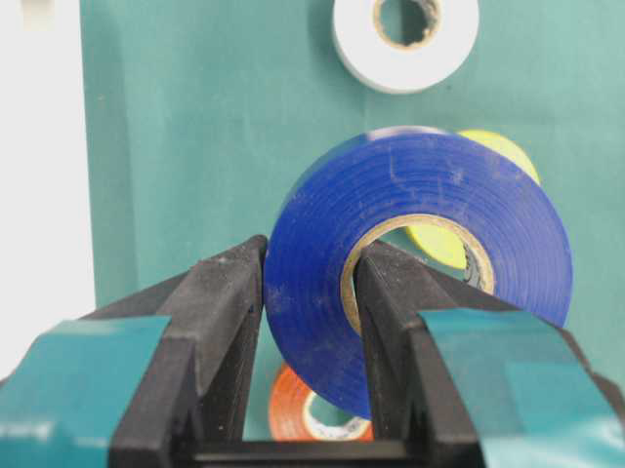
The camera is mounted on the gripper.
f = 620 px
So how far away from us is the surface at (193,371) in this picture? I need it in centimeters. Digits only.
8.8
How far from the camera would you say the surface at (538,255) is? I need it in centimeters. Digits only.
14.1
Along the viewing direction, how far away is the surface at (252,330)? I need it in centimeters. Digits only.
14.2
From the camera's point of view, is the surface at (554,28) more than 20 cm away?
Yep
